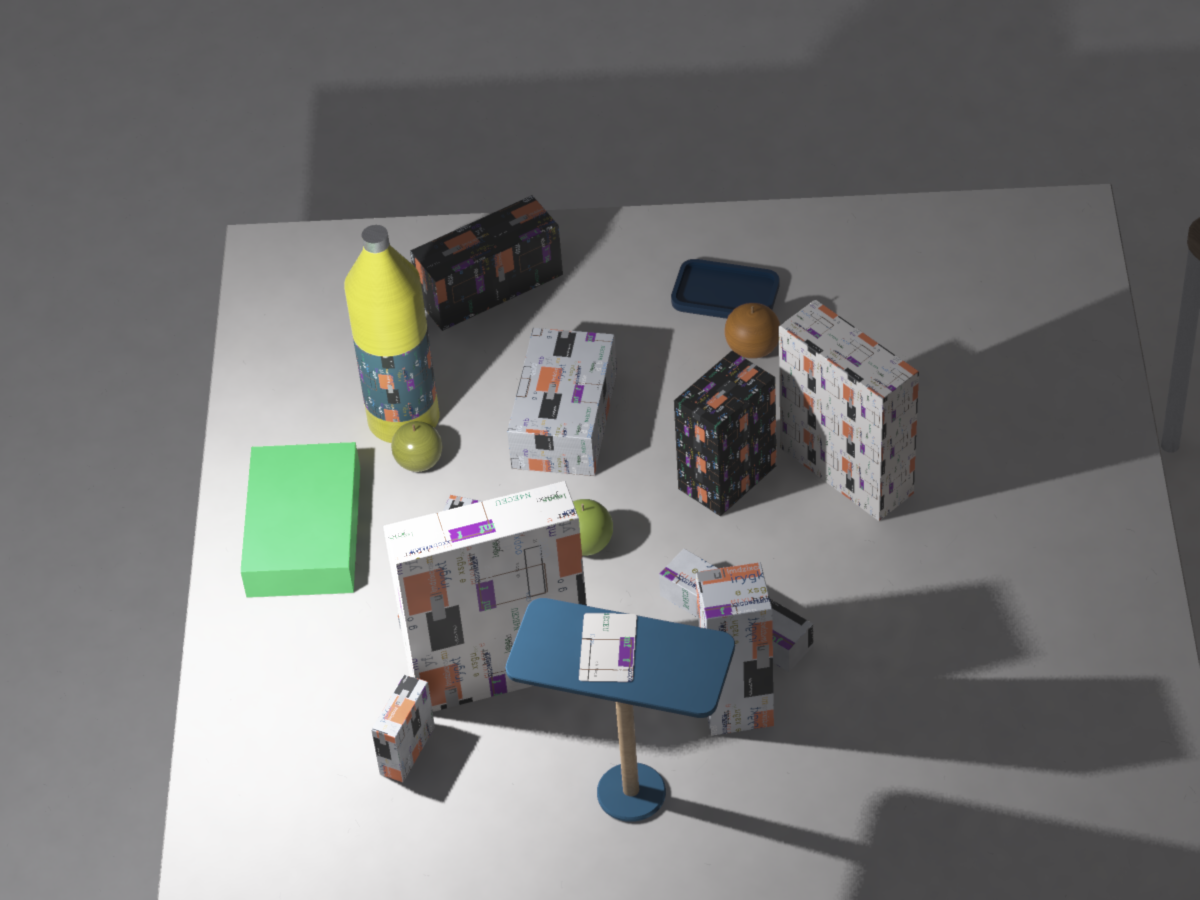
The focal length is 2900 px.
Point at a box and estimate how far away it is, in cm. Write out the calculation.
Pixel: (403, 728)
Opposite edges: (379, 770), (427, 685)
Size in pixels = √((427 - 379)² + (770 - 685)²) = 98 px
Physical size ≈ 10.7 cm
Distance = focal length × physical size / size in pixels = 2900 × 10.7 / 98 = 316.6 cm
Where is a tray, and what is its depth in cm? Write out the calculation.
Pixel: (721, 287)
Opposite edges: (675, 283), (775, 297)
Size in pixels = √((775 - 675)² + (297 - 283)²) = 101 px
Physical size ≈ 12.7 cm
Distance = focal length × physical size / size in pixels = 2900 × 12.7 / 101 = 364.7 cm
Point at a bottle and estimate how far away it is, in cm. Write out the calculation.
Pixel: (390, 337)
Opposite edges: (353, 338), (426, 326)
Size in pixels = √((426 - 353)² + (338 - 326)²) = 74 px
Physical size ≈ 8.6 cm
Distance = focal length × physical size / size in pixels = 2900 × 8.6 / 74 = 337.0 cm
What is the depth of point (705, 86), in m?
5.064
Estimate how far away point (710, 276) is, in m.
3.642
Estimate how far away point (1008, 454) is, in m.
3.427
